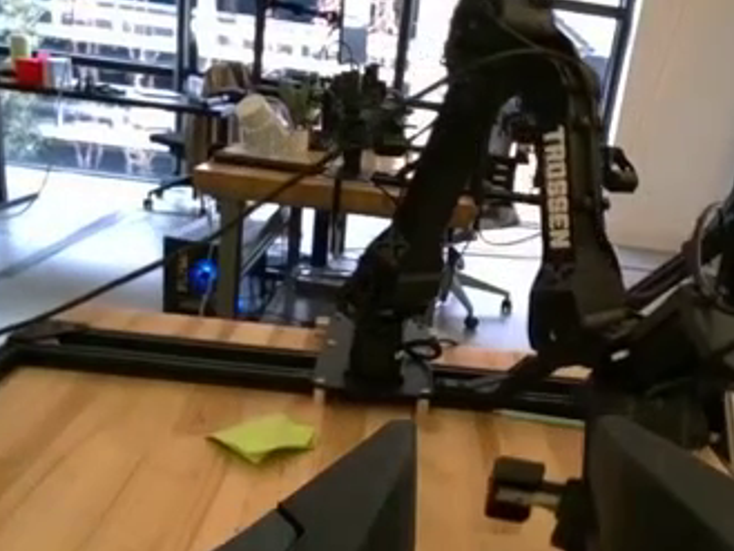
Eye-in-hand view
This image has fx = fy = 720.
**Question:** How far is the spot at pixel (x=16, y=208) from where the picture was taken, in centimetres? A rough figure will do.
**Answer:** 465 cm.

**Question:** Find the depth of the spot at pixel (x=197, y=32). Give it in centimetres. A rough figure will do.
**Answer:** The spot at pixel (x=197, y=32) sits about 460 cm away.

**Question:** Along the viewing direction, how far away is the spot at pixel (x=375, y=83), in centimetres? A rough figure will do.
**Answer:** Estimated at 229 cm.

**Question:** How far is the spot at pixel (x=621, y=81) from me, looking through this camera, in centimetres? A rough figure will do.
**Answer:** Roughly 449 cm from the viewpoint.

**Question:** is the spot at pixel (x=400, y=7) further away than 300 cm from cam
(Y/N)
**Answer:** Y

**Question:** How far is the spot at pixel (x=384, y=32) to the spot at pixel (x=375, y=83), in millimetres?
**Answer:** Approximately 2439 mm.

